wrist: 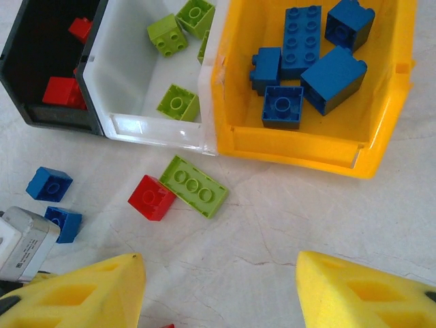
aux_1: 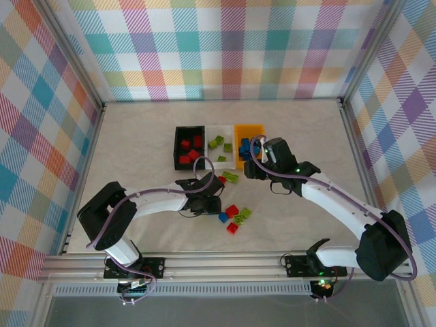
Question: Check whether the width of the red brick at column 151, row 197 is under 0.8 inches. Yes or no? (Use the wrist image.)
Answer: No.

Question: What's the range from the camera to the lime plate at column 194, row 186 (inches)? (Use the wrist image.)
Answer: About 10.0 inches.

